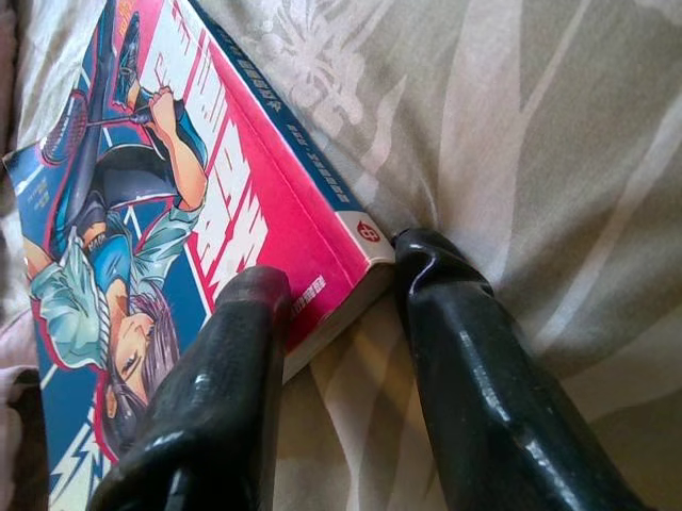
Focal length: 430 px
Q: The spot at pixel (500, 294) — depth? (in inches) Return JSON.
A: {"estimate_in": 3.1}
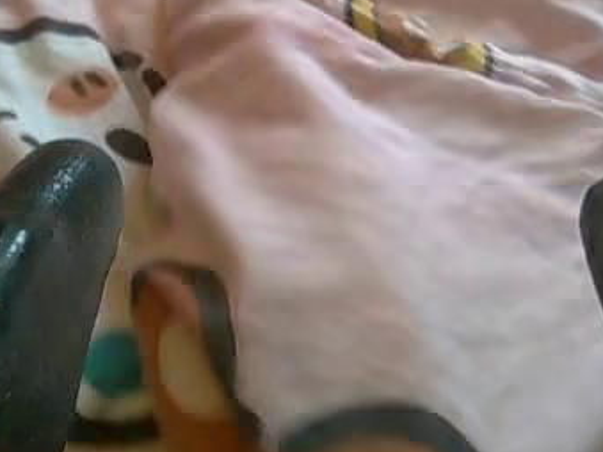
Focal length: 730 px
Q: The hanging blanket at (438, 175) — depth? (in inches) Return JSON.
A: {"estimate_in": 10.1}
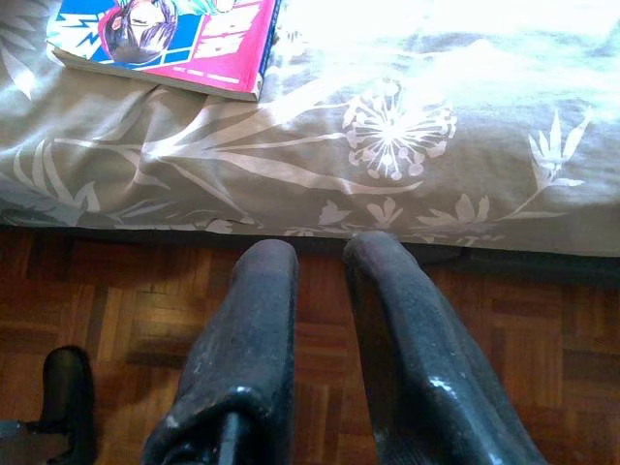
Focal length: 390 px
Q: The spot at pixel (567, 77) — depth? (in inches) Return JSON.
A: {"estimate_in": 11.4}
